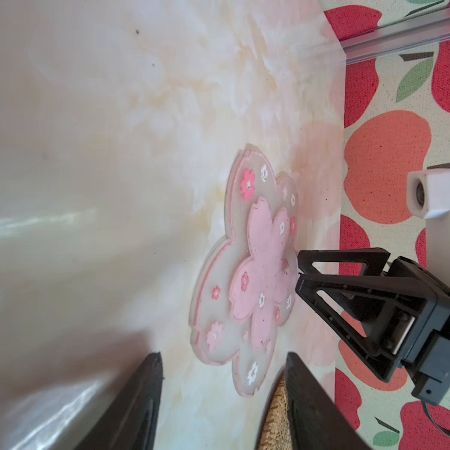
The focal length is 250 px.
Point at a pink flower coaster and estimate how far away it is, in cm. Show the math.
Pixel: (242, 305)
Edges: (223, 363), (282, 173)
Span in pixels = √((282 − 223)² + (363 − 173)²) = 199 px
True span ≈ 13.4 cm
Distance from the camera = focal length × true span ÷ span in pixels = 250 × 13.4 ÷ 199 = 16.8 cm
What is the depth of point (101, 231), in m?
0.078
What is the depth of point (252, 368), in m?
0.177
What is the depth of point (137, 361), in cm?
9.3
